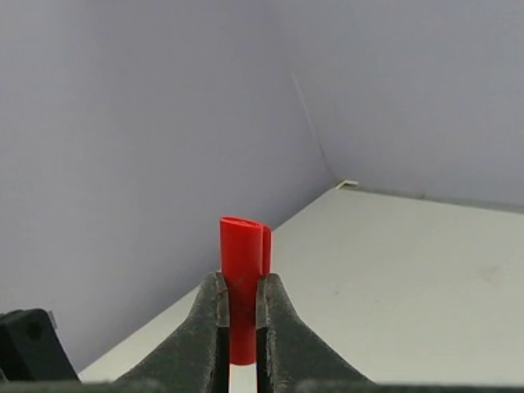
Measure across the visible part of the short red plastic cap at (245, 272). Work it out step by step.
True size: about 3.6 cm
Endpoints: (245, 220), (245, 364)
Size in pixels = 364 - 220 = 144 px
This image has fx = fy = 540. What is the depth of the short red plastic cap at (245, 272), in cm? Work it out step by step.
Distance = focal length * true size / size in pixels = 540 * 3.6 / 144 = 13.5 cm
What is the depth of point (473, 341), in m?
0.507
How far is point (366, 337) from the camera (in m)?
0.570
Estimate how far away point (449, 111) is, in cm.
70.2
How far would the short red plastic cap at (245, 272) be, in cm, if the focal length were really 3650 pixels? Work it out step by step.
Distance = focal length * true size / size in pixels = 3650 * 3.6 / 144 = 91.2 cm
